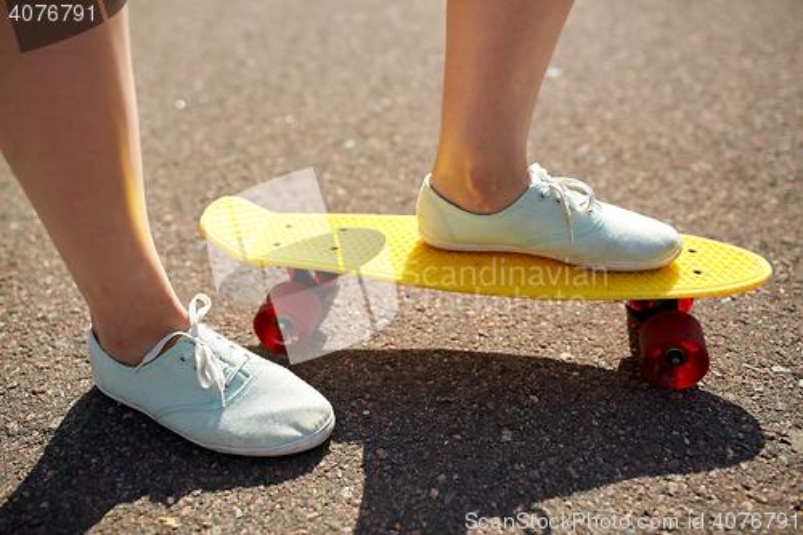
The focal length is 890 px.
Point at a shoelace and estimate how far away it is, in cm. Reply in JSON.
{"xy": [201, 351], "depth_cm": 79.1}
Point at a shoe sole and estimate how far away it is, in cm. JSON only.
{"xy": [553, 257], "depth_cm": 87.4}
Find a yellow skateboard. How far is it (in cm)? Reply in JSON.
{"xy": [480, 273], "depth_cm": 87.2}
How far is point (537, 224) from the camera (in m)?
0.86
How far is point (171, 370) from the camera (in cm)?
79.8
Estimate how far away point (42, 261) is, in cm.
107.4
